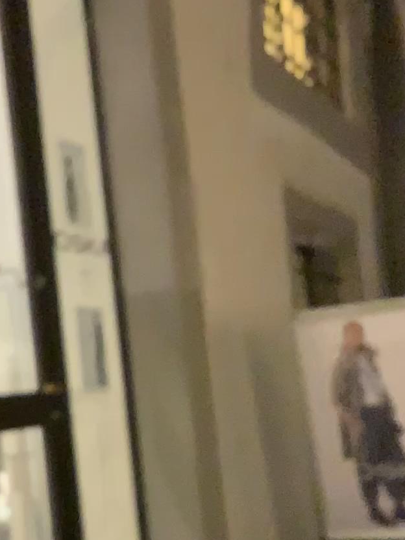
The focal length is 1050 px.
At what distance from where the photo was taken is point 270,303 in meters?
4.70

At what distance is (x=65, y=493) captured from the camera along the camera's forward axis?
10.3ft

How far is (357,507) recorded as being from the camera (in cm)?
403

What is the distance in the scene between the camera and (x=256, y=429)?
14.2 feet

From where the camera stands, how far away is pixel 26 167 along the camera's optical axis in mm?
3240

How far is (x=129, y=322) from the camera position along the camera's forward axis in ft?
11.9

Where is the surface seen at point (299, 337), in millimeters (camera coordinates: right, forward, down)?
(373, 4050, 261)

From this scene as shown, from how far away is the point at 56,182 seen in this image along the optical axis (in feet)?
12.3

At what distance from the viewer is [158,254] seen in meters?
3.65

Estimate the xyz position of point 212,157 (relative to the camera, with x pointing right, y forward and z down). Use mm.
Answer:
(35, 4123, -434)

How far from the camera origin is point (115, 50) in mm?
3727

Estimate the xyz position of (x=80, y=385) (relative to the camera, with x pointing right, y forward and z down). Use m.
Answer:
(-0.42, 3.60, 0.40)
